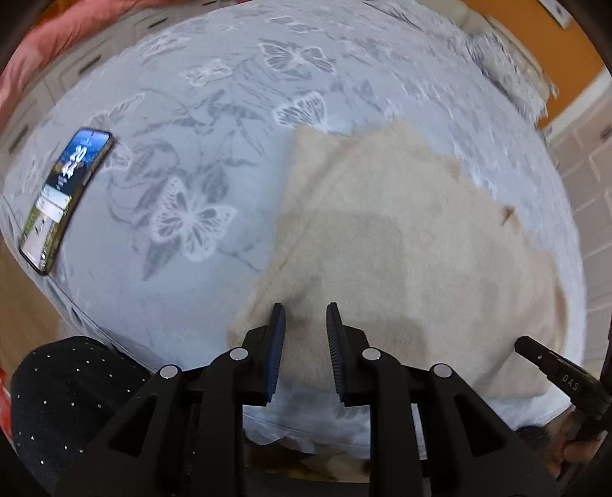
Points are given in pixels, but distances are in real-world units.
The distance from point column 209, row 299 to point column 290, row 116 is 18.7 cm.
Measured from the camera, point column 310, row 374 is 14.5 cm away.
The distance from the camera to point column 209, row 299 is 14.5 cm.
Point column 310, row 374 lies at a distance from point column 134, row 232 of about 16.5 cm.
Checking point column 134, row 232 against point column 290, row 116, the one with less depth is point column 134, row 232.
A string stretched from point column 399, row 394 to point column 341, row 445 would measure 13.8 cm.
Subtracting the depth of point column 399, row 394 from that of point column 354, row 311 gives 10.2 cm.
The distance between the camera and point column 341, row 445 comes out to 13.6 cm.
